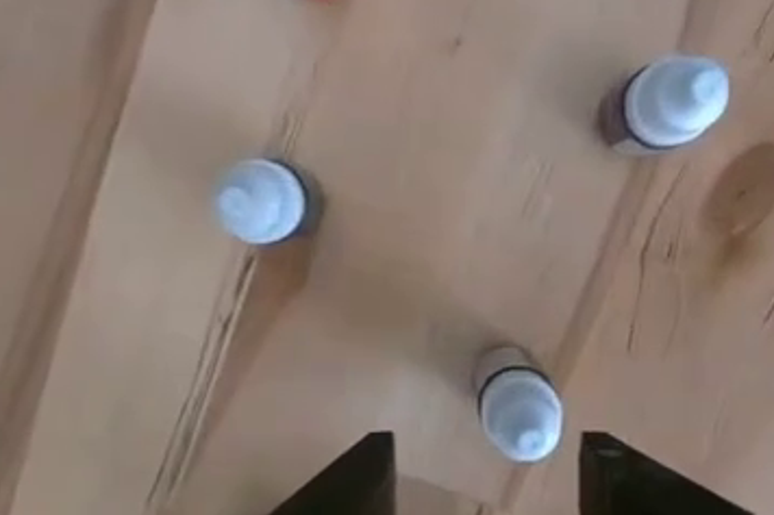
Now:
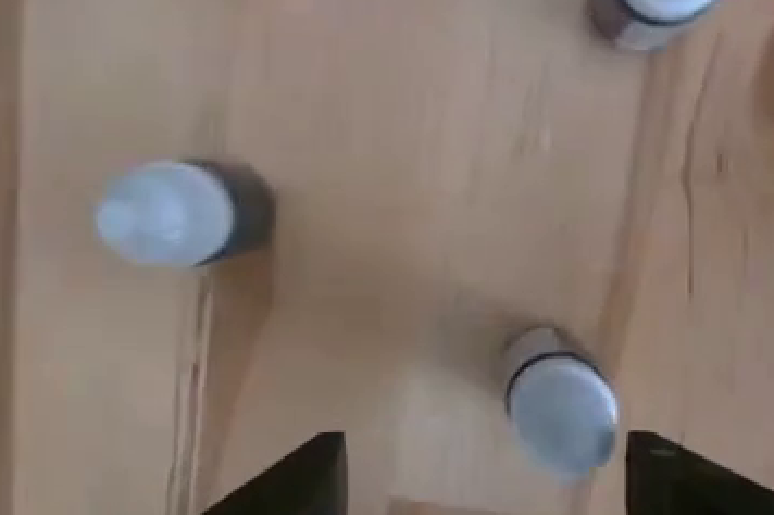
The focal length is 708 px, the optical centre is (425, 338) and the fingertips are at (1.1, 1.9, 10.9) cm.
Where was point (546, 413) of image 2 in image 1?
[510, 412]
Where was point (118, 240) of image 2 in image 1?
[232, 216]
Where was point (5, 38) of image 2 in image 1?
[134, 23]
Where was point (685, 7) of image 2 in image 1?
[668, 141]
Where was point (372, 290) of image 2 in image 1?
[387, 290]
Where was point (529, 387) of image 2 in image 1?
[500, 389]
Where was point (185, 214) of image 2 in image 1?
[279, 207]
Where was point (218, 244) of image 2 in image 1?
[287, 232]
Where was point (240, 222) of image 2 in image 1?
[305, 218]
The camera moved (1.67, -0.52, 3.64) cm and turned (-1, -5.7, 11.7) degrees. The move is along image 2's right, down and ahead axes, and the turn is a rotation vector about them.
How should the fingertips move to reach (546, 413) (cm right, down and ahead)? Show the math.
In image 1: (510, 412)
Lens distortion: small
Corrected for the turn = (510, 412) rotated by (1, 5.7, -11.7) degrees = (594, 375)
Parallax in x = 594 - 546 = 48 px
Pixels from centre = 594 - 425 = 169 px
Depth = (focal length * move right - pixels from centre * move ahead) / parallax = (708 * 1.67 - 169 * 3.64) / 48 = (1182.36 - 615.16) / 48 = 567.2 / 48 = 11.8 cm
Right of the camera = (x - centre x) * depth / focal length = (546 - 425) * 11.8 / 708 = 2.0 cm
Down from the camera = (y - centre y) * depth / focal length = (413 - 338) * 11.8 / 708 = 1.2 cm
Offset = (right, down, depth) - fingertips = (2.0, 1.2, 11.8) - (1.1, 1.9, 10.9) = (0.9, -0.7, 0.9) cm
Is that point where the fingertips would close? maybe
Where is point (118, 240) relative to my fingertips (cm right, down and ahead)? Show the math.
In image 1: (232, 216)
Lens distortion: small
Corrected for the turn = (232, 216) rotated by (1, 5.7, -11.7) degrees = (284, 240)
Parallax in x = 284 - 118 = 166 px
Pixels from centre = 284 - 425 = -141 px
Depth = (focal length * move right - pixels from centre * move ahead) / parallax = (708 * 1.67 - (-141) * 3.64) / 166 = (1182.36 - (-513.24)) / 166 = 1695.6 / 166 = 10.2 cm
Right of the camera = (x - centre x) * depth / focal length = (118 - 425) * 10.2 / 708 = -4.4 cm
Down from the camera = (y - centre y) * depth / focal length = (240 - 338) * 10.2 / 708 = -1.4 cm
Offset = (right, down, depth) - fingertips = (-4.4, -1.4, 10.2) - (1.1, 1.9, 10.9) = (-5.5, -3.3, -0.7) cm
Is that point where the fingertips would close? no
